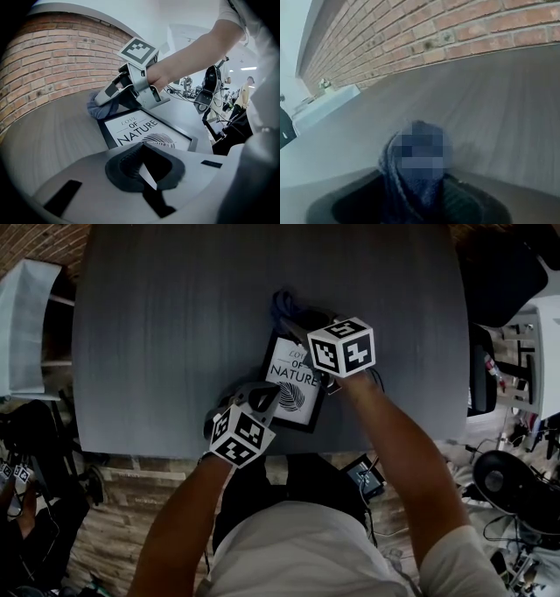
dist the cloth seen at x=414, y=210 to the point at x=325, y=208?
I get 6 centimetres.
i need the depth for the point at x=325, y=208
Looks like 5 centimetres.
What is the depth value of the cloth seen at x=414, y=210?
About 9 centimetres from the camera.
the camera and the point at x=280, y=79 less than 120 centimetres apart? Reply YES or NO.
NO
What distance separates the point at x=310, y=58 from the camera?
I'd estimate 159 centimetres.
